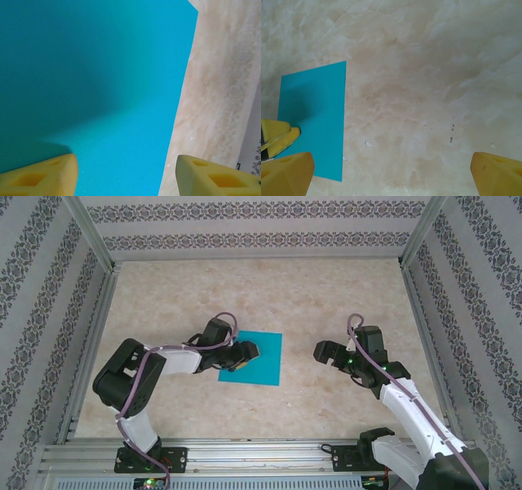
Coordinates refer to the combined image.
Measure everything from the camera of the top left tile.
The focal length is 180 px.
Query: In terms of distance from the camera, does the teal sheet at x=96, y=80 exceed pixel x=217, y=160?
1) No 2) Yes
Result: 1
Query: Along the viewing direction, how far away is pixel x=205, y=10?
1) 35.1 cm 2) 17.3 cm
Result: 2
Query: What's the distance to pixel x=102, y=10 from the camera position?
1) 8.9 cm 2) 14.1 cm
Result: 1
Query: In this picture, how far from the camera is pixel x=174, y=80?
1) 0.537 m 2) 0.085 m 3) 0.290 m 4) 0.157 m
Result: 4
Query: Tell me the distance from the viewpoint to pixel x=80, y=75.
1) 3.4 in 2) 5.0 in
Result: 1
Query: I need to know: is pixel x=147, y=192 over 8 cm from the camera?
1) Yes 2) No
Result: 1
